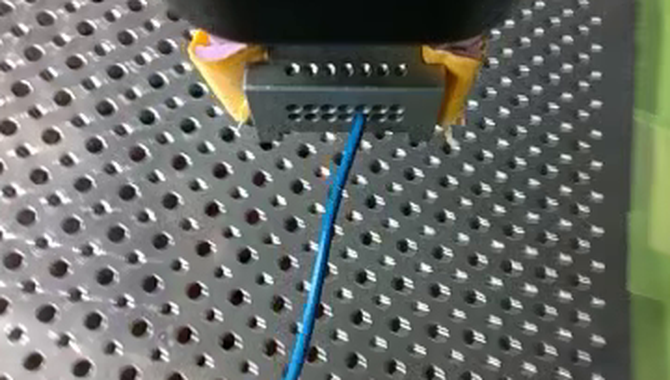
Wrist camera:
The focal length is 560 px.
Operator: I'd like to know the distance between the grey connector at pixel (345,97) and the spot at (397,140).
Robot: approx. 19.8cm
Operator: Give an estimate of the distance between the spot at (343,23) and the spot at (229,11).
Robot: approx. 1.6cm
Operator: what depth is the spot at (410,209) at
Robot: approx. 30.4cm
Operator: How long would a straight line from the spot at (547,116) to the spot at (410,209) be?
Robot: approx. 10.6cm
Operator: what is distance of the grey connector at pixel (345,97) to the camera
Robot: approx. 11.5cm
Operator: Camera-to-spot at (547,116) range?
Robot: approx. 33.2cm
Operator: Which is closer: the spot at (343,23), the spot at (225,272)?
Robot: the spot at (343,23)
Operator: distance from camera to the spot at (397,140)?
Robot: approx. 30.9cm
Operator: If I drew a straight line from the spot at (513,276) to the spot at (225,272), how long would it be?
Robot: approx. 15.1cm
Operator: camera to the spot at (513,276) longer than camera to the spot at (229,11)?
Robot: yes
